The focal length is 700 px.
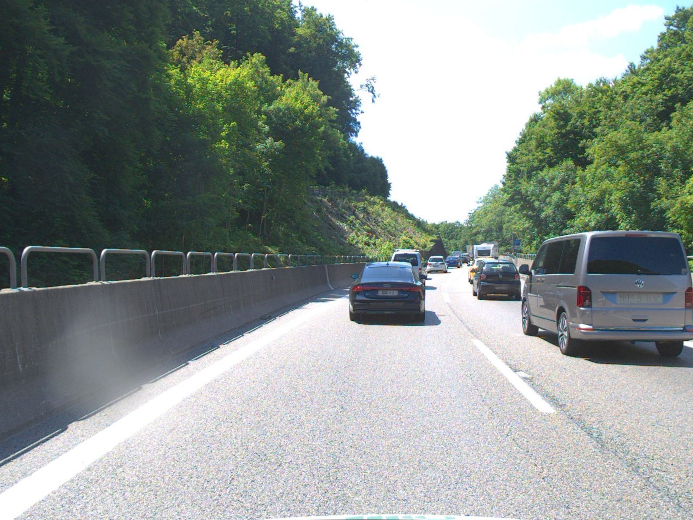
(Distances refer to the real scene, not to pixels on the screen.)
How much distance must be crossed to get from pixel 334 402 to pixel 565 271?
596cm

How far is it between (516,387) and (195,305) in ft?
20.6

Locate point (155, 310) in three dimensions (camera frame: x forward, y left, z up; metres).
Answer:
(10.24, 2.77, -0.70)

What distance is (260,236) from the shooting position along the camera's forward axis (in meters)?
78.4

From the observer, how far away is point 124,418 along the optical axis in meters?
6.39

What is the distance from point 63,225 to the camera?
3071 cm

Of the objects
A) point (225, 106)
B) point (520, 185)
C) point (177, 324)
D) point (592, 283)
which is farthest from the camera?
point (520, 185)

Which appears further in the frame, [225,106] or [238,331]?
[225,106]

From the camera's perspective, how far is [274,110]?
75948mm

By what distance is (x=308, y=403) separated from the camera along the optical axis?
7.26 meters

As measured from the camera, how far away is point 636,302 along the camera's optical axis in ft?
31.8

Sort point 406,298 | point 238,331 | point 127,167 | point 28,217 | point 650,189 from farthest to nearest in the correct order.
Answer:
point 650,189 > point 127,167 > point 28,217 > point 406,298 > point 238,331

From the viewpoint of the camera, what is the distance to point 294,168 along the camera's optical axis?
7702cm

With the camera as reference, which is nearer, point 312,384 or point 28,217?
point 312,384

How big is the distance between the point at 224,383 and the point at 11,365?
8.80 ft

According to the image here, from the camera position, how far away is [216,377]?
345 inches

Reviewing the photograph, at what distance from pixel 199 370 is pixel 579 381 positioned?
487 cm

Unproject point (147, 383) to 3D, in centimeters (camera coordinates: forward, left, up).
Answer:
(827, 234, -138)

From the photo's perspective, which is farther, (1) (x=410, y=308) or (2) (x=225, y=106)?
(2) (x=225, y=106)

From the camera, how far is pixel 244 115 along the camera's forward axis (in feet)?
187

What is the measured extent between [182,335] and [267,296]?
7.75 metres

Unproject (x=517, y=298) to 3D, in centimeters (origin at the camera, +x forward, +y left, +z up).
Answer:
(2604, -641, -138)

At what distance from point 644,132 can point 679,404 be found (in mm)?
39242
